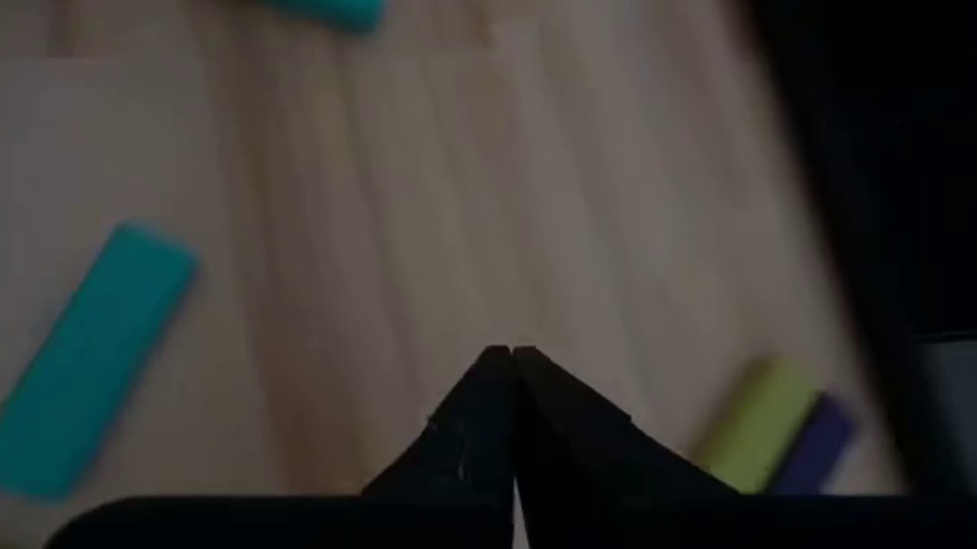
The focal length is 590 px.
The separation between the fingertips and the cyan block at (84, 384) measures 5 inches.
